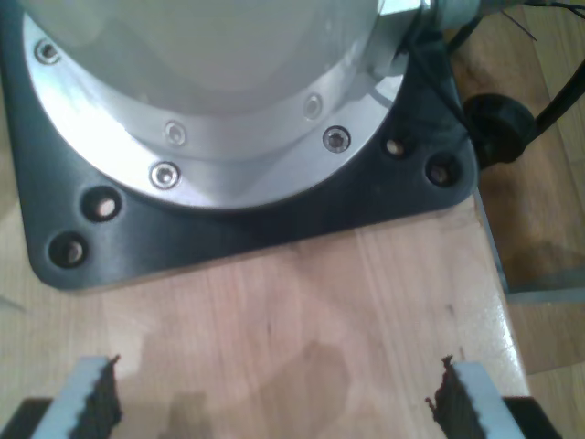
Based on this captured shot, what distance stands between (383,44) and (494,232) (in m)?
0.809

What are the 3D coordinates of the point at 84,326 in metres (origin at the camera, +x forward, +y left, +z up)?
(0.177, 0.066, -0.032)

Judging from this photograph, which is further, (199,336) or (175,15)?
(199,336)

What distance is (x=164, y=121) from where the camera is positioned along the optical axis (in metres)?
0.154

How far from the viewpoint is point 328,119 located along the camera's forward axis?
0.173 metres

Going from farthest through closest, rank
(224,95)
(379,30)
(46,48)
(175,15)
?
(46,48) → (379,30) → (224,95) → (175,15)

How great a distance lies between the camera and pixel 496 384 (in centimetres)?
18.0

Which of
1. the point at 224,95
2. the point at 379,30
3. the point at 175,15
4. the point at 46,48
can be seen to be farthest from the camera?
the point at 46,48

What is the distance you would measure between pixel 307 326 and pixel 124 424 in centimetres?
6.4

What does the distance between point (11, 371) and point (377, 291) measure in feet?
0.385

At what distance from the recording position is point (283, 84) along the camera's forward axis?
0.446ft

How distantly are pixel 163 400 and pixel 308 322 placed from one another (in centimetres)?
5.1

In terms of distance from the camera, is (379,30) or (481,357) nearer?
(379,30)

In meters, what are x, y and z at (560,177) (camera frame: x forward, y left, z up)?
(0.923, -0.438, 0.075)

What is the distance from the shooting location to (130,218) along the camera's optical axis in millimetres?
178

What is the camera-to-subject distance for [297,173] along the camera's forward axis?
171mm

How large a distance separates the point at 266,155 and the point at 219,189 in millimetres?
18

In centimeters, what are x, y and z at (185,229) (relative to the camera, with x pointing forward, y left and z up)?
(17.8, 3.5, -0.2)

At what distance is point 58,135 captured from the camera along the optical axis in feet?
0.588

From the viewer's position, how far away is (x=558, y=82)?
3.114ft

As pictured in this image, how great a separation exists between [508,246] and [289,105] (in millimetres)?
836

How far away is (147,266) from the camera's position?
0.176 meters
